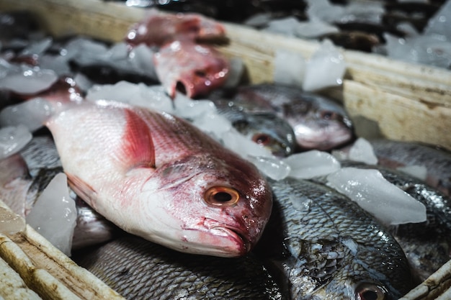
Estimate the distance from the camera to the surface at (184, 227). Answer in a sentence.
Relative to the camera, the surface at (184, 227) sits at a depth of 53.1 centimetres.
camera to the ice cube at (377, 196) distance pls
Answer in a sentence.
Relative to the camera, the ice cube at (377, 196) sits at a depth of 65.4 centimetres.
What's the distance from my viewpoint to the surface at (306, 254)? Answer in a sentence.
The camera sees the surface at (306, 254) at a depth of 58.0 centimetres.
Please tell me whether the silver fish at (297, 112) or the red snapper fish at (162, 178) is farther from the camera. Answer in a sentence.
Out of the silver fish at (297, 112) and the red snapper fish at (162, 178), the one further from the camera is the silver fish.
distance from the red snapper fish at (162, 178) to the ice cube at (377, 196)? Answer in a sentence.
Going straight from the red snapper fish at (162, 178) to the ice cube at (377, 196) covers 22.1 centimetres.
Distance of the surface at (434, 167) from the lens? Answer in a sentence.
The range from the camera to the surface at (434, 167) is 75.1 centimetres.
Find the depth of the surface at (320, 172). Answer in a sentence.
The camera is separated from the surface at (320, 172) by 70.3 centimetres.
